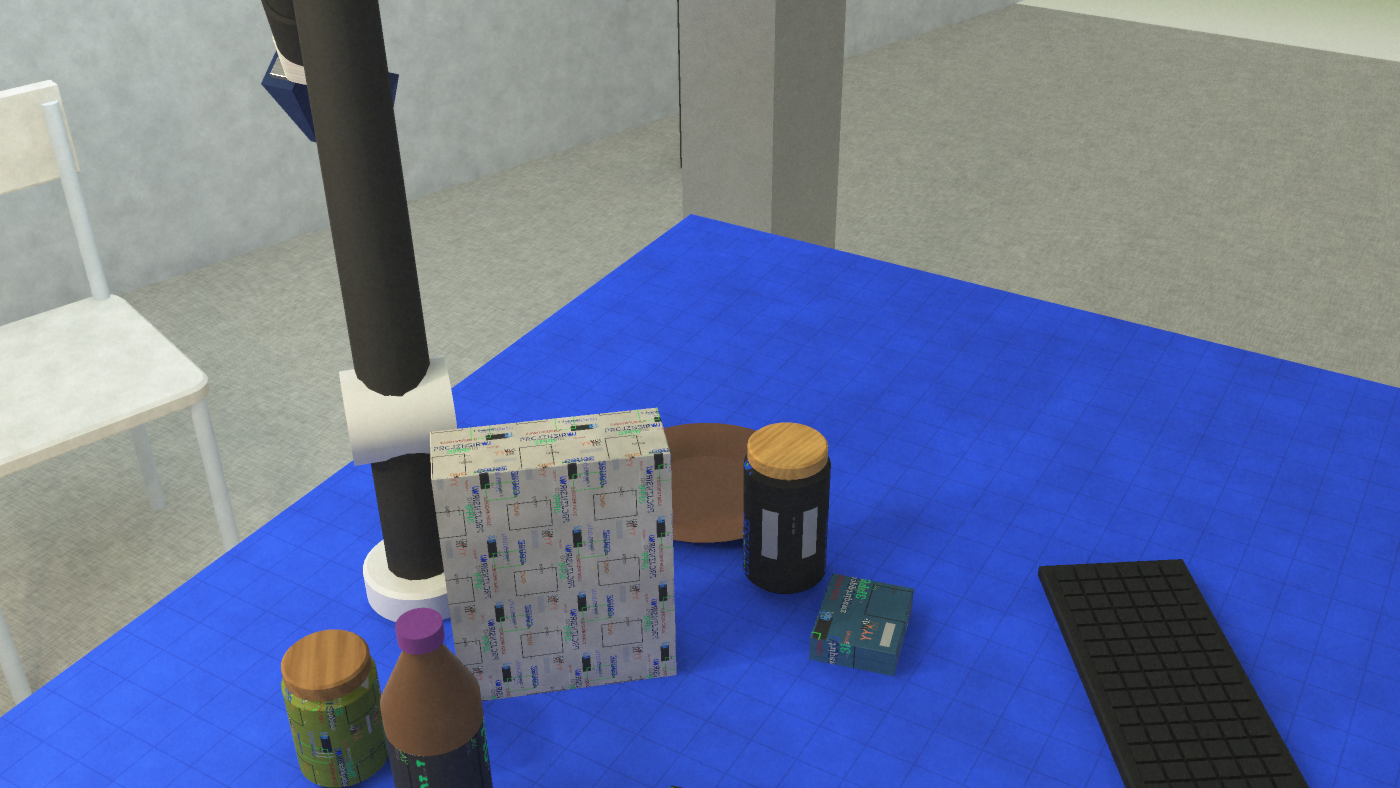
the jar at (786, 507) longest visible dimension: 15 cm
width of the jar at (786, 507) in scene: 7 cm
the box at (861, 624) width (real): 7 cm
